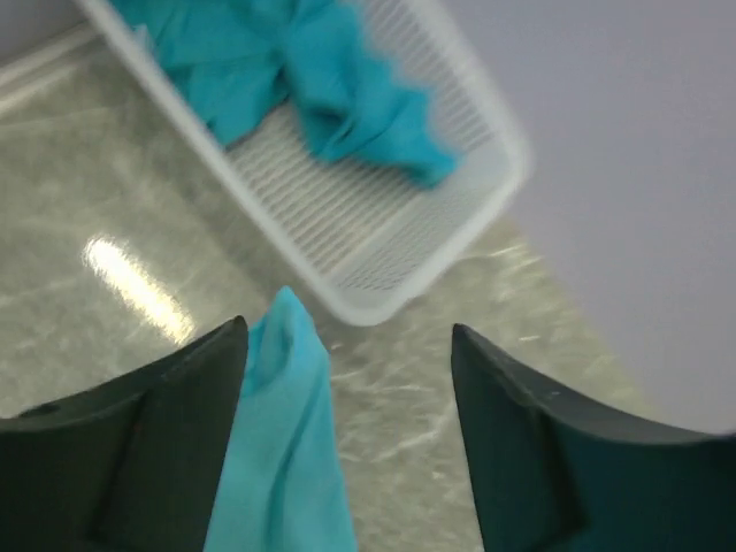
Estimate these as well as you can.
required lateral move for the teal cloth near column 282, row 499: left
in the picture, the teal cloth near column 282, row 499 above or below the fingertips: below
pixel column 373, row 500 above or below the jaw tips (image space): below
